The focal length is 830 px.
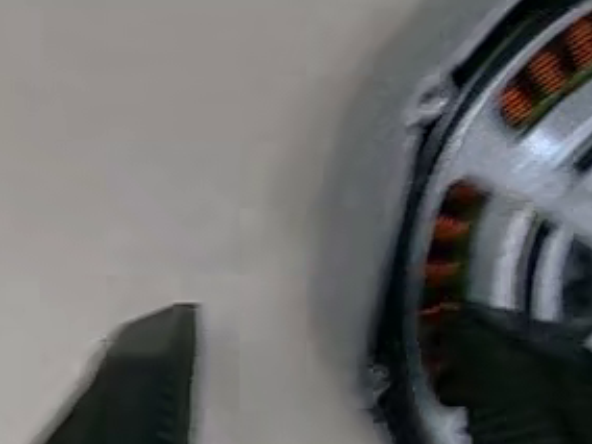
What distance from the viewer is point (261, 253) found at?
0.123m

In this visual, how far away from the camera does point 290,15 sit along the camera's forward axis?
0.122m

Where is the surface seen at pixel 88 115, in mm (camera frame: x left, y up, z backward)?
(30, 15, -117)

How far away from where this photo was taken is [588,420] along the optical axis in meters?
0.071

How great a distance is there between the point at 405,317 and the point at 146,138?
0.045 metres

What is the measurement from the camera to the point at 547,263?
10.8 centimetres

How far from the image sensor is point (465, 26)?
0.387ft

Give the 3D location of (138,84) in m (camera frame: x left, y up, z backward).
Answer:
(0.023, 0.020, -0.118)

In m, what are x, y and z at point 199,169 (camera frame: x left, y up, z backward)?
(0.014, 0.008, -0.121)

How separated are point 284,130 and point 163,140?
18mm

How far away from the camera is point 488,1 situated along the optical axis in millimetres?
119

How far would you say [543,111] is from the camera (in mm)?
112

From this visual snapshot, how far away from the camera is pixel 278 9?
0.398 feet

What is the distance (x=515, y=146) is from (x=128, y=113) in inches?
2.13

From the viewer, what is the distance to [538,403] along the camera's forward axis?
0.074 metres
